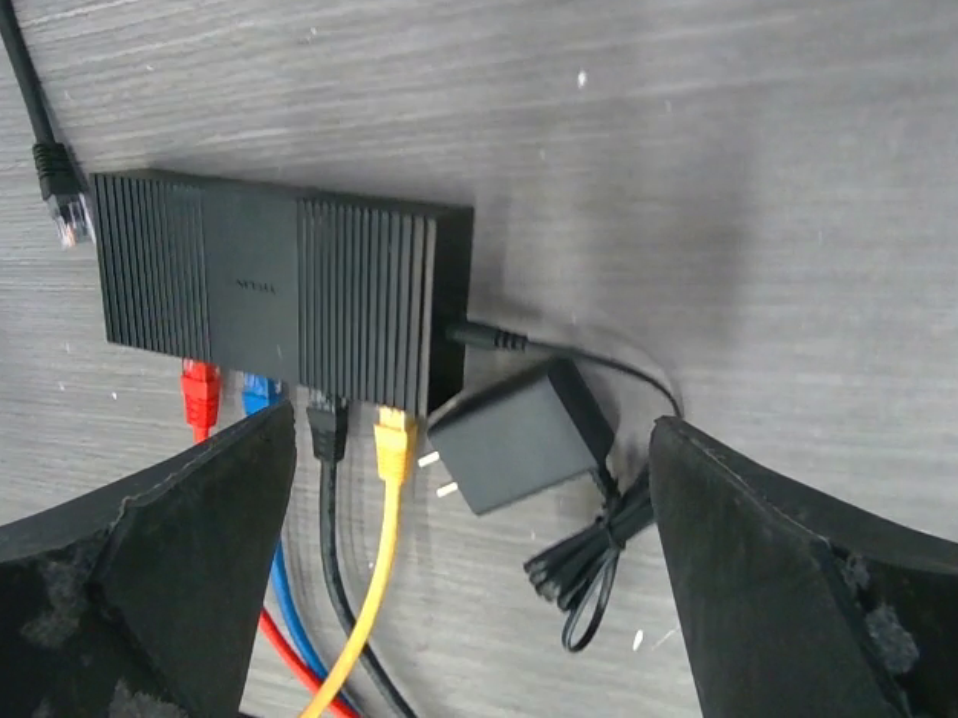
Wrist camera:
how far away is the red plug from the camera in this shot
roughly 0.261 metres
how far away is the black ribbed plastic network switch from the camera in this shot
roughly 0.220 metres
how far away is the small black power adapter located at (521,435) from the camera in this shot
roughly 0.208 metres
